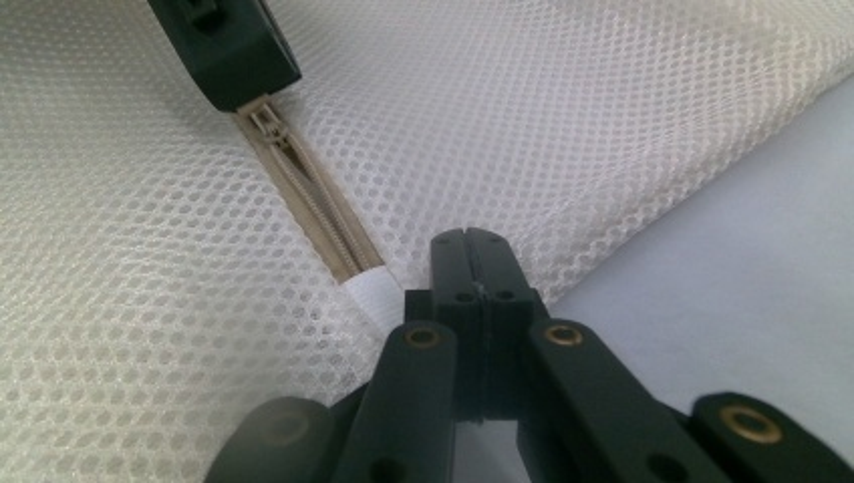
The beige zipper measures 0.013 meters across.
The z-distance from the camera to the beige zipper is 0.109 meters.
